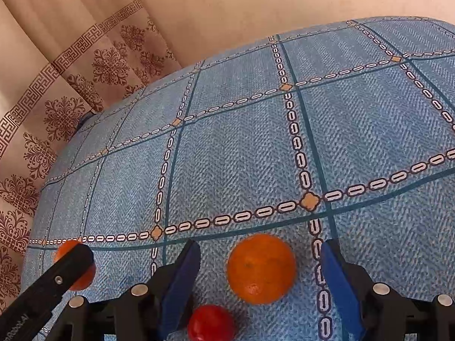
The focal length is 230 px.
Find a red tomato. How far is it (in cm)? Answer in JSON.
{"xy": [211, 328], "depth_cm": 10.9}
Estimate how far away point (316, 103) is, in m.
0.191
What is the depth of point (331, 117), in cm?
17.6
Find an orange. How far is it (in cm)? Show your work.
Location: (261, 264)
Opposite edges: (226, 269), (295, 269)
Apparent span = 295 - 226 = 69 px
Physical span: about 3.6 cm
Depth = focal length * physical span / apparent span = 230 * 3.6 / 69 = 12.0 cm
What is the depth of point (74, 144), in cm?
35.8
